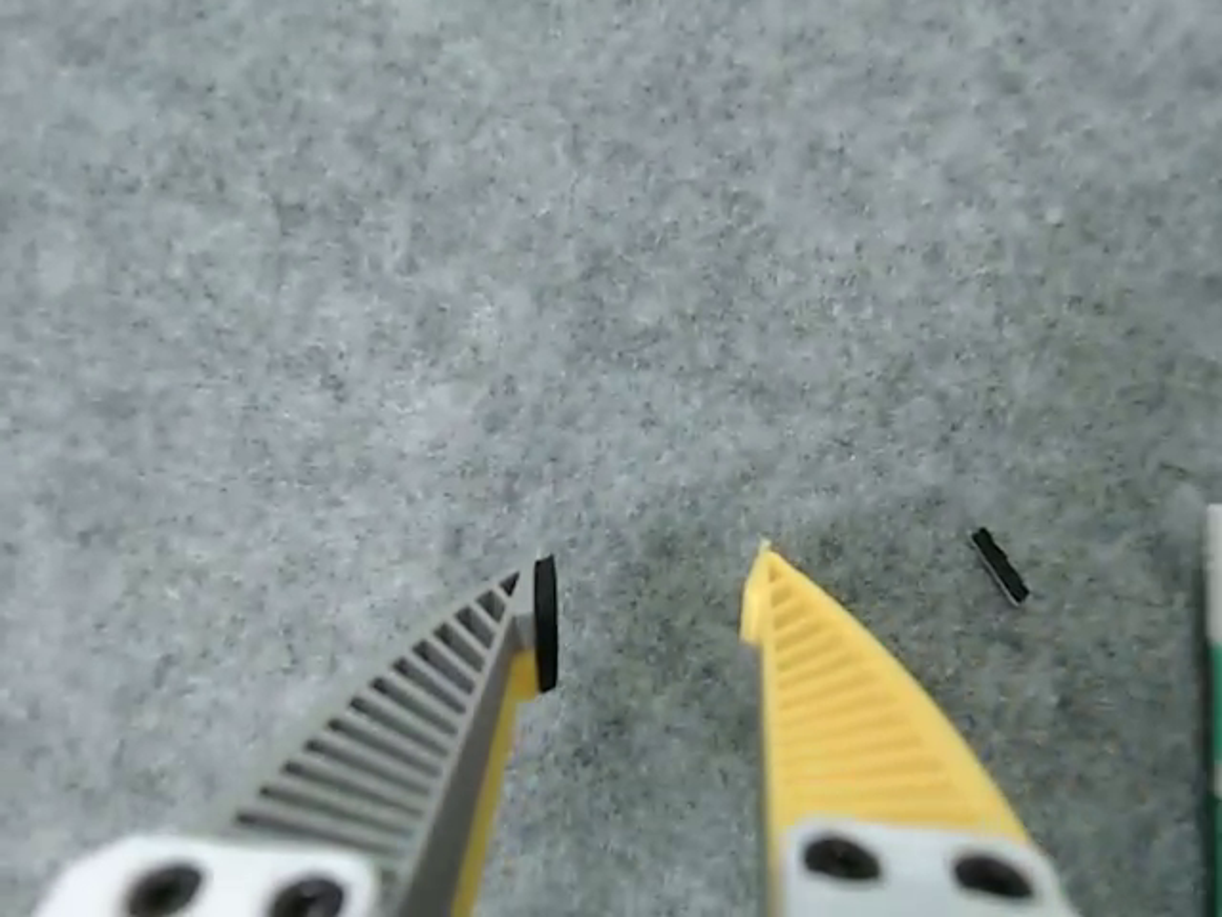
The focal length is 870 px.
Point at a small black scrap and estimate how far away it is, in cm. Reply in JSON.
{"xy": [997, 566], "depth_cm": 14.2}
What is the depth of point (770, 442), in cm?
14.5
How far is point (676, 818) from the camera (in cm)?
14.5
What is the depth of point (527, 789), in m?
0.145
